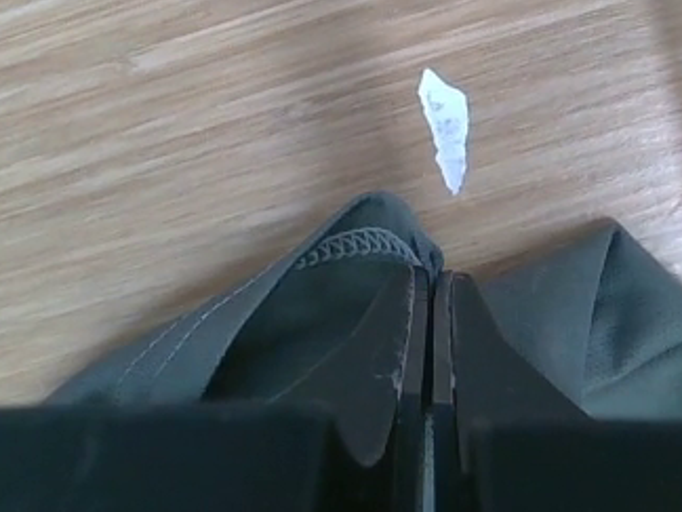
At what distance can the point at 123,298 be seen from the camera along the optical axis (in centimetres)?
21.3

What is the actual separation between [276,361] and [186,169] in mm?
51

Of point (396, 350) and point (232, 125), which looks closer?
point (396, 350)

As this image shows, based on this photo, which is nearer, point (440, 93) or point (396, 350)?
point (396, 350)

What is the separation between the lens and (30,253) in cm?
21.3

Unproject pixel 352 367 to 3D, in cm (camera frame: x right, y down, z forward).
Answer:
(0.2, 1.3, 9.7)

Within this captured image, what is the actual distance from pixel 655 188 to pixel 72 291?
144 millimetres

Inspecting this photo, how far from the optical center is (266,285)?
19.9 centimetres

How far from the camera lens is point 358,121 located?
19.2 centimetres

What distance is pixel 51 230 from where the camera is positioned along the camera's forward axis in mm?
211

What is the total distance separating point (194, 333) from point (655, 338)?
10.9 cm

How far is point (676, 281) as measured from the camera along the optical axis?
0.189m

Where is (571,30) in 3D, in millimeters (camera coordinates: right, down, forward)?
(52, -51, 179)

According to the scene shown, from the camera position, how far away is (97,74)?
0.199 meters

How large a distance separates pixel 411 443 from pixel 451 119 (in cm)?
12.5

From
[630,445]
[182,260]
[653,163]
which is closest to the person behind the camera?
[630,445]

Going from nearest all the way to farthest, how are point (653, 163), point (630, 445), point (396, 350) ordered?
1. point (630, 445)
2. point (396, 350)
3. point (653, 163)

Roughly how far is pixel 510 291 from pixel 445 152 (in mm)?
36

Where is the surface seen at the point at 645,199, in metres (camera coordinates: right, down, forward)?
(0.071, -0.013, 0.186)

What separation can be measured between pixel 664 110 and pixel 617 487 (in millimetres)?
167

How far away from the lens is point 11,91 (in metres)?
0.203

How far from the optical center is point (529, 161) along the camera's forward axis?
0.188 meters

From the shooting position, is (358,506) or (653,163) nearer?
(358,506)
